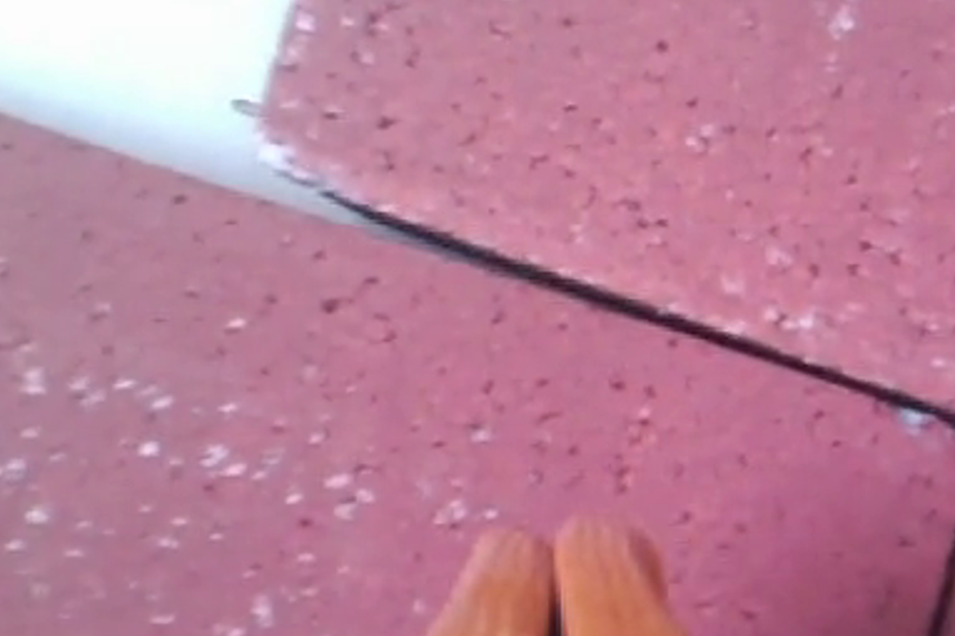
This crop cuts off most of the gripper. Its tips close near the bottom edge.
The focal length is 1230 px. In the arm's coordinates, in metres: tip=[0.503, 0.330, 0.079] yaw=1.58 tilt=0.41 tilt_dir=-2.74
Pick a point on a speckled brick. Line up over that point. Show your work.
Speckled brick: pixel (931, 71)
Going straight down, the gripper lands at: (611, 533)
Error right in the picture ~ 0.042 m
Error up in the picture ~ 0.065 m
Picture right, in the arm's axes = (cos(yaw), sin(yaw)) = (cos(1.58), sin(1.58)) = (-0.009, 1.000)
Picture up, in the arm's axes = (-sin(yaw), cos(yaw)) = (-1.000, -0.009)
Move = error right * picture right + error up * picture up = 0.042 * (-0.009, 1.000) + 0.065 * (-1.000, -0.009) = (-0.065, 0.041) m
New position = tip + move = (0.503, 0.330) + (-0.065, 0.041) = (0.438, 0.371) m
Length of the move = sqrt((-0.065)**2 + 0.041**2) = 0.077 m
Already lined up (within 0.02 m)? 0.077 >= 0.02, so no
